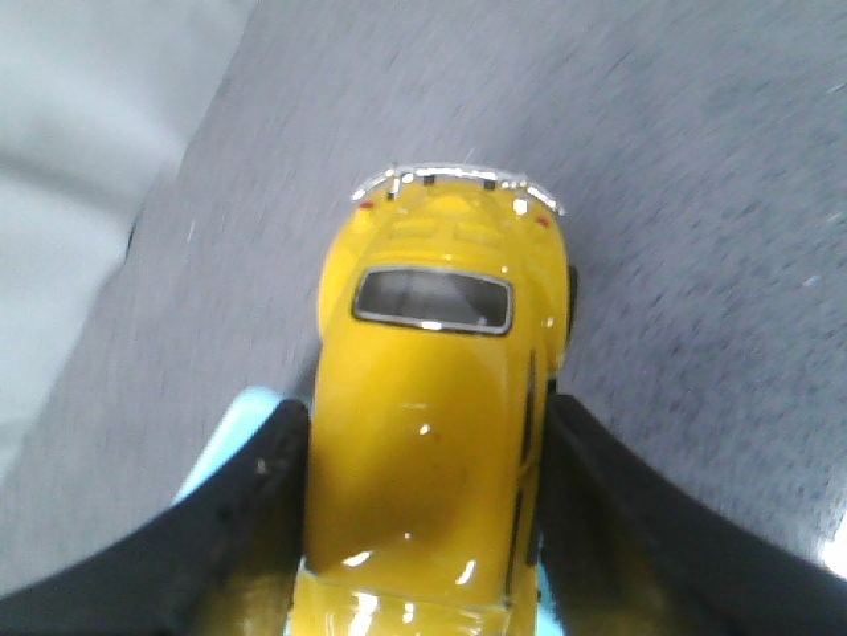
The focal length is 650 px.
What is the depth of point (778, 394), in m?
0.277
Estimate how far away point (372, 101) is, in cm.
38.1
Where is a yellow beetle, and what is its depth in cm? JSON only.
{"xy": [445, 305], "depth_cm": 10.5}
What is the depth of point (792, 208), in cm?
28.8
